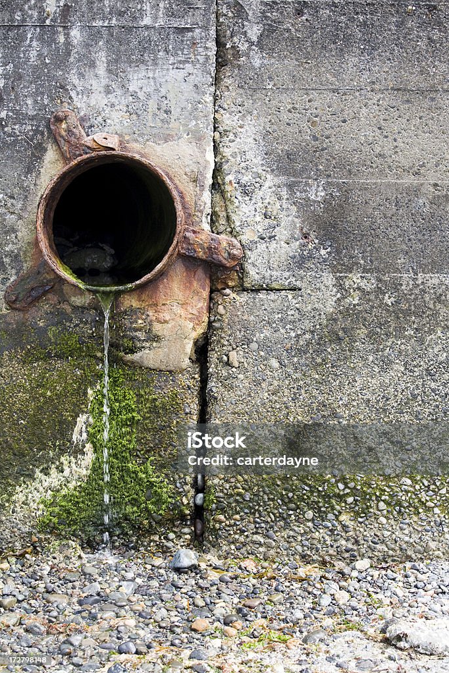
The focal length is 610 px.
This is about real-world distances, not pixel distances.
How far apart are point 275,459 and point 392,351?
29.9 inches

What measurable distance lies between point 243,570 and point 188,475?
50 centimetres

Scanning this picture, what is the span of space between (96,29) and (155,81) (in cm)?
36

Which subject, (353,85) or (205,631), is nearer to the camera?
(205,631)

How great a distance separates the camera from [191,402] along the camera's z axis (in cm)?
292

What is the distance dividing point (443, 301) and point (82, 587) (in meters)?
2.12

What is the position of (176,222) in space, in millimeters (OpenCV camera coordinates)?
(-220, -523, 2808)

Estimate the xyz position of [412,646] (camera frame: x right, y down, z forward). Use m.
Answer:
(0.71, 1.17, 2.30)

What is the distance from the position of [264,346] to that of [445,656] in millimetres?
1456

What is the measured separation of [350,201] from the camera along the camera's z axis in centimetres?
291

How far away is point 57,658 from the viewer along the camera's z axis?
2269mm

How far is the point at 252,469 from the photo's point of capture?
2897 millimetres

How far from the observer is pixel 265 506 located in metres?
2.87

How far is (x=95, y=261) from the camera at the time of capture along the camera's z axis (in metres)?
3.46

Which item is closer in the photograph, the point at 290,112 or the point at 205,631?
the point at 205,631

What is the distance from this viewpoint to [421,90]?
2913 millimetres

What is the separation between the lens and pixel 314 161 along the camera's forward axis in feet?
9.53

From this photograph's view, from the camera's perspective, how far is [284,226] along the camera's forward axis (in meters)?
2.91

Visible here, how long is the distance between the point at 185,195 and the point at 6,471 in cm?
155

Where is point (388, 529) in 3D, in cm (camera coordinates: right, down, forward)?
(76, 90, 284)
